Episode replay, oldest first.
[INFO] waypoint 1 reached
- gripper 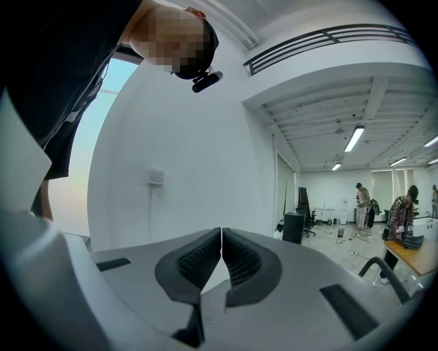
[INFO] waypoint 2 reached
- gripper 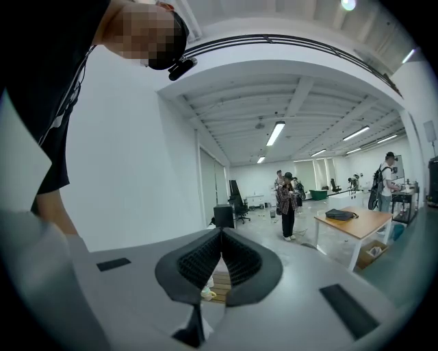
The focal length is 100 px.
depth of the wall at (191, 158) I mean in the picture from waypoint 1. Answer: 705 millimetres
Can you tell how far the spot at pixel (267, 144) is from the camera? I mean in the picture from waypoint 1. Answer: 1667 millimetres
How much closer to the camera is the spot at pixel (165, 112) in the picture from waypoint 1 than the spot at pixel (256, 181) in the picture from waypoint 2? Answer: 4447 millimetres
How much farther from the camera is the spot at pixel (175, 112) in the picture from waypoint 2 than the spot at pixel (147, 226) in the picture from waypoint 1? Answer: 827 millimetres
